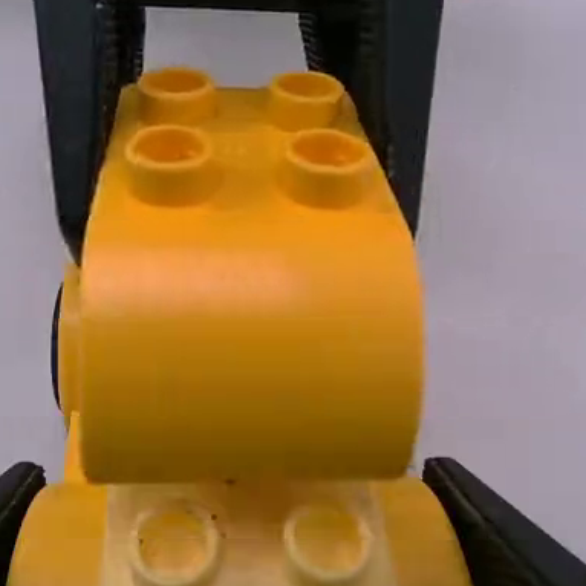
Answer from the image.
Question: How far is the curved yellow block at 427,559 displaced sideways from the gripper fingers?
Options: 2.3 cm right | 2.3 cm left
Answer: 2.3 cm right

